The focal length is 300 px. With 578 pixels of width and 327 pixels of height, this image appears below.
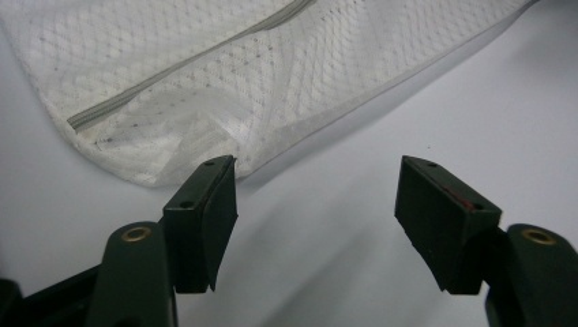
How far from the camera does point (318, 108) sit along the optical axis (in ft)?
0.490

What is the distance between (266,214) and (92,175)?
80 millimetres

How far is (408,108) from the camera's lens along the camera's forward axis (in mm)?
153

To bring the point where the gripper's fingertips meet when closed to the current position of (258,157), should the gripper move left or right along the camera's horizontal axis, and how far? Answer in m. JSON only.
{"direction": "left", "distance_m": 0.024}

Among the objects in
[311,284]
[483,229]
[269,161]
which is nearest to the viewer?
[483,229]

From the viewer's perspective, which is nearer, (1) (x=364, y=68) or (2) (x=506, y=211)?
(2) (x=506, y=211)

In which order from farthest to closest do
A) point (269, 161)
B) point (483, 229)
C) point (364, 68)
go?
1. point (364, 68)
2. point (269, 161)
3. point (483, 229)

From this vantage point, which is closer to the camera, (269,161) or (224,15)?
(269,161)

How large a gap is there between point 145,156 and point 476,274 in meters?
0.131

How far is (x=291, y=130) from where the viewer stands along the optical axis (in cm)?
14.3

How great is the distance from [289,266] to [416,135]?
0.289 feet

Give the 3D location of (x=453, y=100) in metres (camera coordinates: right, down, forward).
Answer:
(0.087, -0.034, 0.157)

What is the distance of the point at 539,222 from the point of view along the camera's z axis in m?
0.128

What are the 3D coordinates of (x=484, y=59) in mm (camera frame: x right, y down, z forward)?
(114, -61, 171)

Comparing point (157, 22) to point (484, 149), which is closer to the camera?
point (484, 149)

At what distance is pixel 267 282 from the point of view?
0.374 feet

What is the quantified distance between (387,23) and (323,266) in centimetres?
14.6

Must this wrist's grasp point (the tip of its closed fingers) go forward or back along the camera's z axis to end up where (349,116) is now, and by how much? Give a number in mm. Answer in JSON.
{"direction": "forward", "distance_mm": 36}

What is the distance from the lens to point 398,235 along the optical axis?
0.407ft

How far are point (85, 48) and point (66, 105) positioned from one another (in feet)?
0.127

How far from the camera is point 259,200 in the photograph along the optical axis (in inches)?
5.04

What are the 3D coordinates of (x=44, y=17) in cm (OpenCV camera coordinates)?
(-14.3, -8.6, 17.2)

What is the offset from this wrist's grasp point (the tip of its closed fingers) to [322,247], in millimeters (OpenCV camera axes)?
(4, 27, 7)

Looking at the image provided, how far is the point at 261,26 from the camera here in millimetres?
168

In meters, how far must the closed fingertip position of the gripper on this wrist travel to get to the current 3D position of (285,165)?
0.026

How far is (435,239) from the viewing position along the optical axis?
7.7 centimetres

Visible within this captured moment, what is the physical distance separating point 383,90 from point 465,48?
0.212ft
